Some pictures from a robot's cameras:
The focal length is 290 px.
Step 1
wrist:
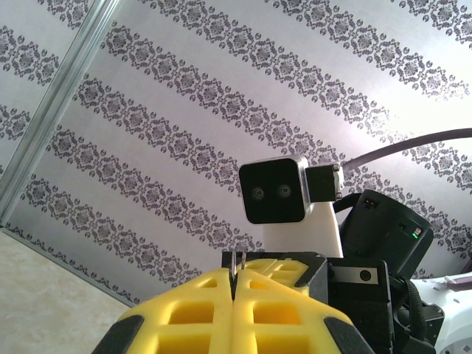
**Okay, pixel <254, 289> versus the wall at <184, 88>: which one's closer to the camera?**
Pixel <254, 289>

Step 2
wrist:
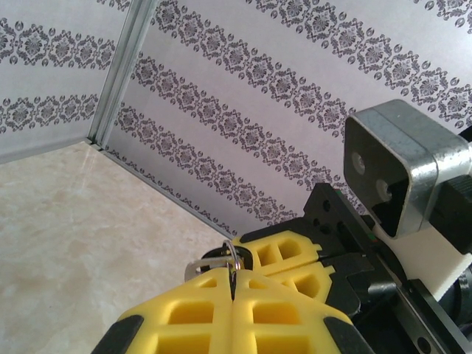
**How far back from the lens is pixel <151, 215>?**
0.600 meters

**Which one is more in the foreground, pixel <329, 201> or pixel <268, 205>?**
Pixel <329, 201>

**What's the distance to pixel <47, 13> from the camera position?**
0.473 meters

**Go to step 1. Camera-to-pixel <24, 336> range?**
0.413 meters

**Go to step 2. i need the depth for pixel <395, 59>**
0.543 meters

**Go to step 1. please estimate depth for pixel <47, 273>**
0.553 meters

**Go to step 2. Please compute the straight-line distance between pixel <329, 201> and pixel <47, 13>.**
0.554 meters

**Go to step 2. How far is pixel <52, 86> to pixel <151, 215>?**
0.322 meters

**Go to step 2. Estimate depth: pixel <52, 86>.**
0.565 meters

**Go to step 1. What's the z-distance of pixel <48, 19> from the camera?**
0.543 meters

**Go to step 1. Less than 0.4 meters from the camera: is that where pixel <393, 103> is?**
Nope

